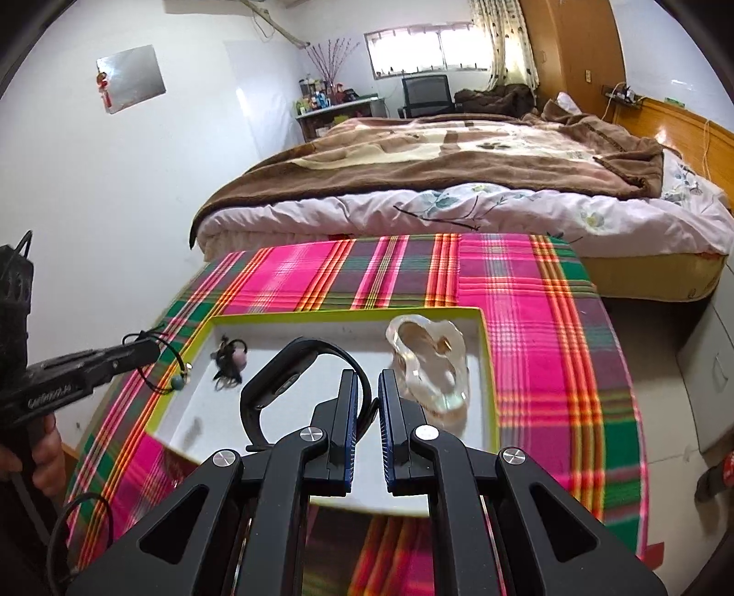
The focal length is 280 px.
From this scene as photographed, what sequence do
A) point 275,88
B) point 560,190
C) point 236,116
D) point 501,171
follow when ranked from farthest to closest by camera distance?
point 275,88, point 236,116, point 501,171, point 560,190

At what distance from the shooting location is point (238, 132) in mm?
1564

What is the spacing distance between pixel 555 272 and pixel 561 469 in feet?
0.71

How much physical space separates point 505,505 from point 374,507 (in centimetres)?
12.5

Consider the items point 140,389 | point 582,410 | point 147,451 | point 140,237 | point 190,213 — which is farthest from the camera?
point 190,213

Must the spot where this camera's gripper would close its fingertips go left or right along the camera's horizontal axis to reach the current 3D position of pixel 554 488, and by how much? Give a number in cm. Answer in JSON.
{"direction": "right", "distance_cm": 4.8}

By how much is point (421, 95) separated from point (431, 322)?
268.8 cm

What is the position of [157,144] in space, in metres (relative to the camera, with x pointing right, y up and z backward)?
(-1.120, 0.880, -1.020)

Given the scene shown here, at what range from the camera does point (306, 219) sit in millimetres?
682

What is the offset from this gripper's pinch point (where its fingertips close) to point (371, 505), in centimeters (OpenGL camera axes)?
(0.3, -9.0, -1.9)

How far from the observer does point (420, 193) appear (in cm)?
61.9

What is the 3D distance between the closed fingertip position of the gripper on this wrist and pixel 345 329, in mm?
125

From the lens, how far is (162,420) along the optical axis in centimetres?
20.3

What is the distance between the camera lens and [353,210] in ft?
2.11

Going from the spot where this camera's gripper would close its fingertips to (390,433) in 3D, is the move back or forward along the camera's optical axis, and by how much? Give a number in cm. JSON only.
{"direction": "back", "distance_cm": 4.8}

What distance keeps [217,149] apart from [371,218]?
1507 millimetres

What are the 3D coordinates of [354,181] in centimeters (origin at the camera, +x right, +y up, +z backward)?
(-2.9, 34.3, -71.5)

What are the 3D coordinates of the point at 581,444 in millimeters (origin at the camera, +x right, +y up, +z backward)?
(153, -97, -137)

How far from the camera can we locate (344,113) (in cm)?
216.3

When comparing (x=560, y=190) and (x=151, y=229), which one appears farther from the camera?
(x=151, y=229)

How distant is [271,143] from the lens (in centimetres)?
191.1

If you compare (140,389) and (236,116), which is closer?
(140,389)

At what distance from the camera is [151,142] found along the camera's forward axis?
980 mm

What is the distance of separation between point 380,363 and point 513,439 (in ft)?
0.41

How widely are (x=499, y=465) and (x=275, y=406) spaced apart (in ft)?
0.65

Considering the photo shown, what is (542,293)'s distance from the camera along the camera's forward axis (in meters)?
0.25

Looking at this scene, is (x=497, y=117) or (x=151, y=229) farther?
(x=497, y=117)
